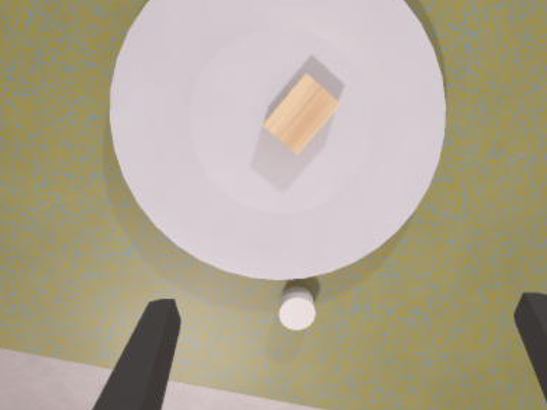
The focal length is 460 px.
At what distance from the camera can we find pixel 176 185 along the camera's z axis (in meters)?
0.291

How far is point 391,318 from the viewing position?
0.331 meters

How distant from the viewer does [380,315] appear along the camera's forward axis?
1.083 ft

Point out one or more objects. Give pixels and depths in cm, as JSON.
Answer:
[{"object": "plate", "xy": [237, 77], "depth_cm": 27.9}, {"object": "block", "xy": [300, 113], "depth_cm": 27.2}, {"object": "cap", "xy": [296, 308], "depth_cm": 31.0}]

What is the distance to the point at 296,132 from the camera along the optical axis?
275 millimetres

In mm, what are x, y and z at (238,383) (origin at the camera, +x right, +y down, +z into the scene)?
(-24, 131, 345)

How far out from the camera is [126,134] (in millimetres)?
279

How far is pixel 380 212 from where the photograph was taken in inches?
11.62

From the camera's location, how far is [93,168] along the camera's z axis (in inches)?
11.77

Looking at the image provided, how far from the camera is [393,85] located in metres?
0.274
